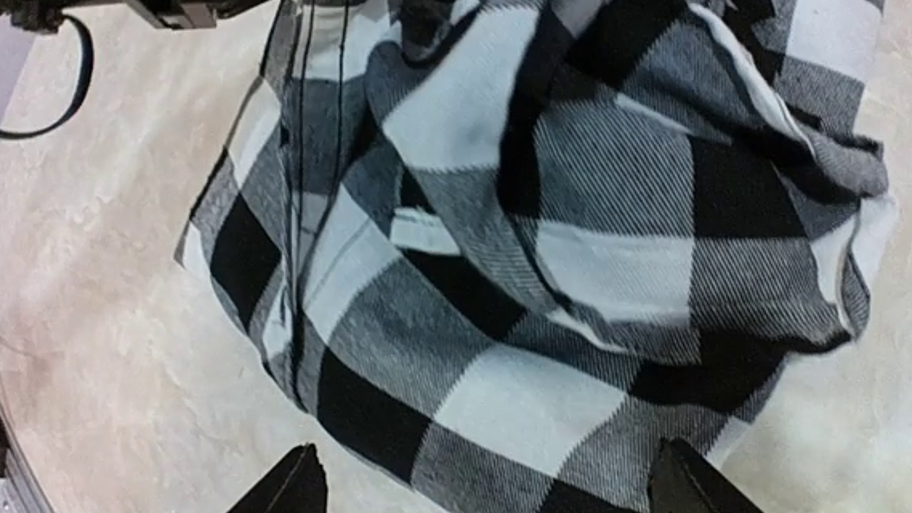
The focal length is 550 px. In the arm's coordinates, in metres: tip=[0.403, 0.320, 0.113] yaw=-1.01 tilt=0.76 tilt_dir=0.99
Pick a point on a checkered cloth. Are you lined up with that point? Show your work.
Checkered cloth: at (545, 188)
Going straight down, the gripper lands at: (562, 422)
Error right in the picture ≈ 0.003 m
Error up in the picture ≈ 0.064 m
Picture right, in the arm's axes = (cos(yaw), sin(yaw)) = (cos(-1.01), sin(-1.01)) = (0.532, -0.847)
Picture up, in the arm's axes = (-sin(yaw), cos(yaw)) = (0.847, 0.532)
Move = error right × picture right + error up × picture up = 0.003 × (0.532, -0.847) + 0.064 × (0.847, 0.532) = (0.056, 0.032) m
Target = tip + move = (0.403, 0.320) + (0.056, 0.032) = (0.459, 0.352) m
Distance to move = √(0.056² + 0.032²) = 0.064 m
Lined up (within 0.02 m)? 0.064 ≥ 0.02, so no
